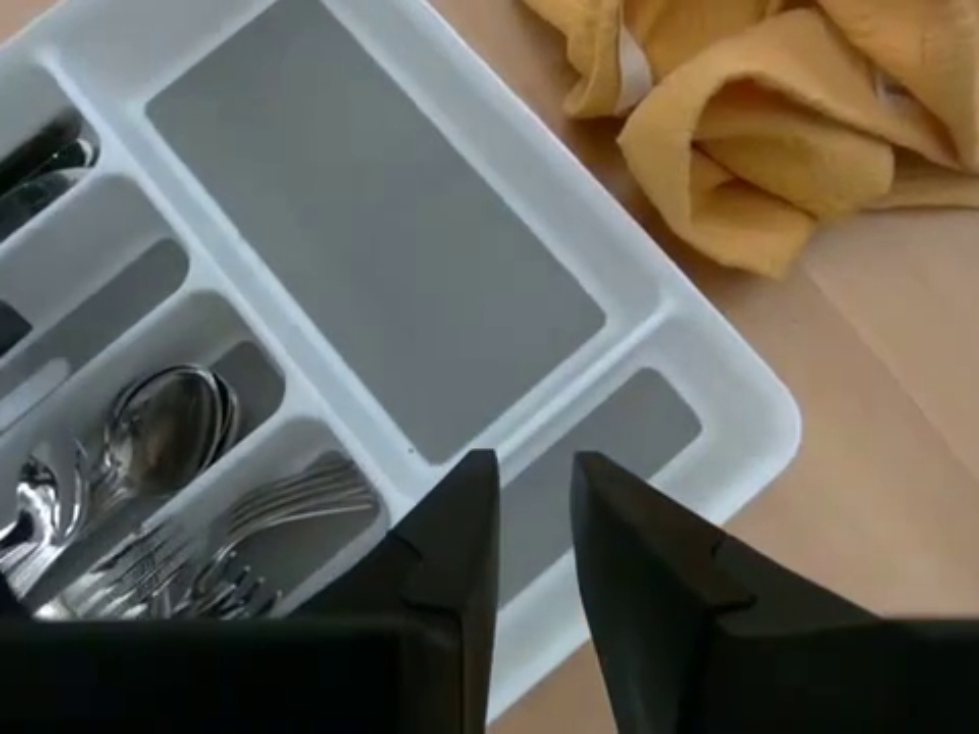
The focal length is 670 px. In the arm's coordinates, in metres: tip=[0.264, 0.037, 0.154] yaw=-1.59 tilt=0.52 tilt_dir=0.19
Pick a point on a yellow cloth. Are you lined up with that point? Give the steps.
Yellow cloth: at (833, 109)
Going straight down, the gripper lands at: (548, 472)
Offset right in the picture ≈ 0.099 m
Offset up in the picture ≈ 0.122 m
Picture right, in the arm's axes = (cos(yaw), sin(yaw)) = (cos(-1.59), sin(-1.59)) = (-0.019, -1.000)
Picture up, in the arm's axes = (-sin(yaw), cos(yaw)) = (1.000, -0.019)
Move = offset right * picture right + offset up * picture up = 0.099 * (-0.019, -1.000) + 0.122 * (1.000, -0.019) = (0.120, -0.101) m
New position = tip + move = (0.264, 0.037) + (0.120, -0.101) = (0.384, -0.064) m
Distance to move = sqrt(0.120^2 + (-0.101)^2) = 0.157 m
Lined up (within 0.02 m)? 0.157 >= 0.02, so no
